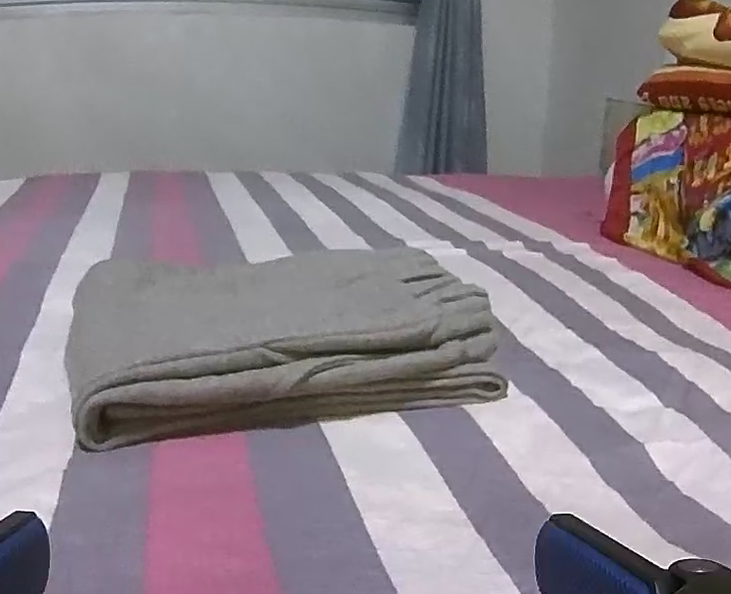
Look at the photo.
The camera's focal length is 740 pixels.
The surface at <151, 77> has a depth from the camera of 1.9 m.
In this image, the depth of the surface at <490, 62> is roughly 2.2 m.
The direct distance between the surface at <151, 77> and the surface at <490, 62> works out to 1.0 m.
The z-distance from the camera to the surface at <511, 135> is 2.3 m.
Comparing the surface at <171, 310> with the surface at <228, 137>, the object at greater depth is the surface at <228, 137>.
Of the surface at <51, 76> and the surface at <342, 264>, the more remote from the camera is the surface at <51, 76>.
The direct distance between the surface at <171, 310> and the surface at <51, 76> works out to 1.6 m.
